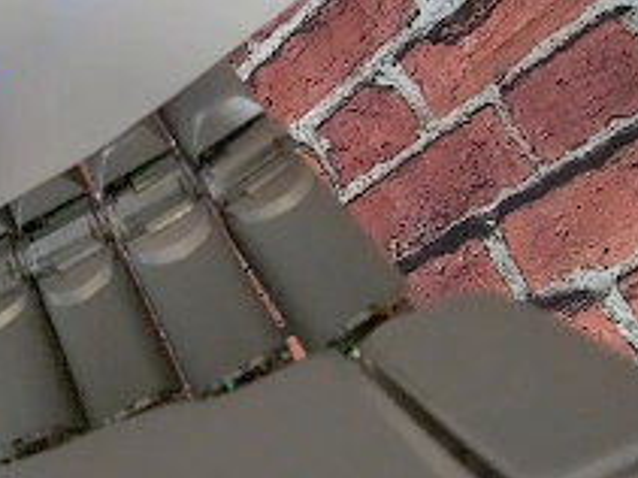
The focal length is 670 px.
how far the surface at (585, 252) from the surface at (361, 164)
Best guess: 17.1 centimeters.
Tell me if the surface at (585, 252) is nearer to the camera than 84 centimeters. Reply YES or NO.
YES.
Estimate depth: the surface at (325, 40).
It's about 59.7 centimeters away.
